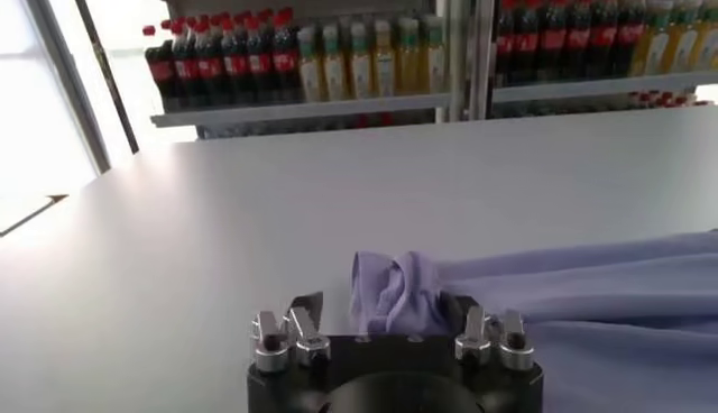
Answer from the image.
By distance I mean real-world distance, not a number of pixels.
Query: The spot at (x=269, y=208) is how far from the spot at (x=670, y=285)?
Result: 33.6 cm
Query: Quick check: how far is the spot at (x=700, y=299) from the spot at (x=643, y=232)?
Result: 10.5 cm
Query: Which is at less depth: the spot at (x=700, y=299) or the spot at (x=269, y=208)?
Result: the spot at (x=700, y=299)
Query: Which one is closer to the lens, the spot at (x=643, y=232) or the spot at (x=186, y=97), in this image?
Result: the spot at (x=643, y=232)
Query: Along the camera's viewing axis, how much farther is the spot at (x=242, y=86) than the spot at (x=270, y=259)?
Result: 76.7 cm
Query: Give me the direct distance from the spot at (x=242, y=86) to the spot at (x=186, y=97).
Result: 17.4 cm
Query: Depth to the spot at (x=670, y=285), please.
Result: 23.5 cm
